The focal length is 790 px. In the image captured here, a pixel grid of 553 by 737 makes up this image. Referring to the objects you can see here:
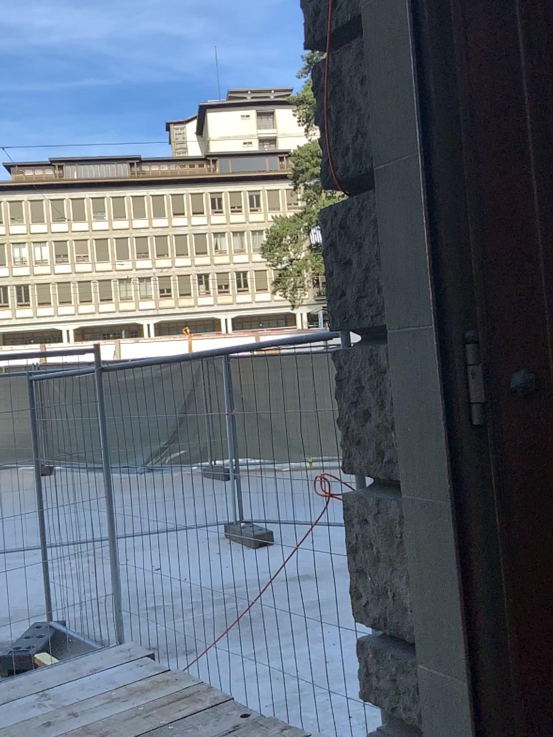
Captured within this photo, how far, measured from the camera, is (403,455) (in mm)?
2446

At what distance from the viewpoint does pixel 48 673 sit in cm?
434

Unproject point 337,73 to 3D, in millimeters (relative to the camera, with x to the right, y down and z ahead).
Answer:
(205, -999, 2634)

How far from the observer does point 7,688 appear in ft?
13.7

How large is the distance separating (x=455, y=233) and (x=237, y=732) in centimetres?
257

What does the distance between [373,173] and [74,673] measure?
3213 mm

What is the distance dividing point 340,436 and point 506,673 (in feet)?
3.24

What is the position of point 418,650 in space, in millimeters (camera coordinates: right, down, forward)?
(445, 885, 2517)

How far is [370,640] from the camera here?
8.97 ft

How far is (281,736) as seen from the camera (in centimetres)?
345

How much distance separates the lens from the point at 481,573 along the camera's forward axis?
1.95 metres

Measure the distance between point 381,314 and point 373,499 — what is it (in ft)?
2.08

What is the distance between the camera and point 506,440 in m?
1.89

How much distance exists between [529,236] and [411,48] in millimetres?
592

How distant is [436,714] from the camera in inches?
94.9

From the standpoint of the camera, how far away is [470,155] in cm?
191

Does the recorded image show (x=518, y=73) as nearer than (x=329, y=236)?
Yes

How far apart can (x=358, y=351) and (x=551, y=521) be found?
901 millimetres

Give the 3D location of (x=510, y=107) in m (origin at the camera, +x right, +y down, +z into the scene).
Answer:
(0.55, -0.61, 1.83)
